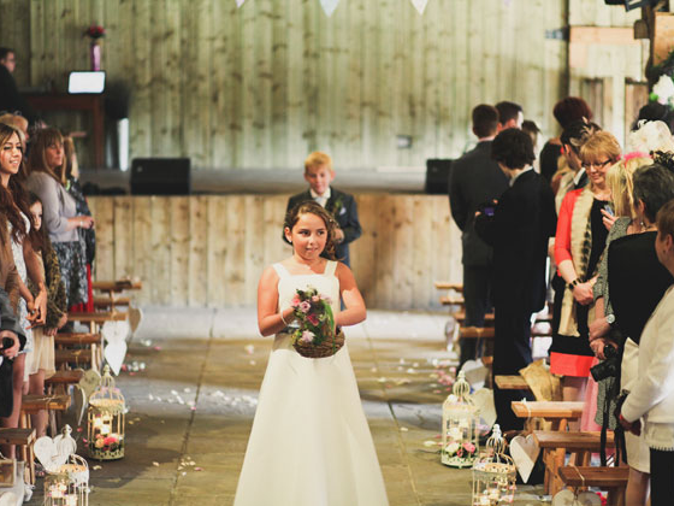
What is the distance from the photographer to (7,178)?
16.2 feet

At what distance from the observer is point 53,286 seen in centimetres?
564

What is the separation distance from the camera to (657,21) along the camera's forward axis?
733cm

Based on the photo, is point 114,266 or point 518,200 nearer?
point 518,200

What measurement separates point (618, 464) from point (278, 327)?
139 cm

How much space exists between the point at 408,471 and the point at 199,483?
3.39 feet

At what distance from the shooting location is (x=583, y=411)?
483cm

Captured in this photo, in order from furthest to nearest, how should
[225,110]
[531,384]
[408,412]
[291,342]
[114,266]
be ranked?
1. [225,110]
2. [114,266]
3. [408,412]
4. [531,384]
5. [291,342]

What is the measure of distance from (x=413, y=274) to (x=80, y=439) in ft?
15.2

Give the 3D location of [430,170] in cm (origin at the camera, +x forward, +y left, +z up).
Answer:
(1063, -90, 79)

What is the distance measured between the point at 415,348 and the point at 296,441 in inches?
170

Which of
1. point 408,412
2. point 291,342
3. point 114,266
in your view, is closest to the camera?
point 291,342

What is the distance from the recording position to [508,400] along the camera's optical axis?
18.3 feet

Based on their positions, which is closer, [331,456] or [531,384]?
[331,456]

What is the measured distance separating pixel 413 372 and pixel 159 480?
2.76 meters

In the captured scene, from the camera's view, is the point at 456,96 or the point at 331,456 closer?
the point at 331,456

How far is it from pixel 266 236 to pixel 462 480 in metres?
4.87

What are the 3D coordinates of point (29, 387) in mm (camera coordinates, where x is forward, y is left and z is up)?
(5473, 1532, -668)

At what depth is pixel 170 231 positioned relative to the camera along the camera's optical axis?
981cm

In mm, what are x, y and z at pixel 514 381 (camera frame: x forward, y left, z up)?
(5380, -865, -625)

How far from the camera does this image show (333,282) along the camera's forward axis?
4.39m

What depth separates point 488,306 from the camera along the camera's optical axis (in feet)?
23.6

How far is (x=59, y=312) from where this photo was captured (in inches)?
220
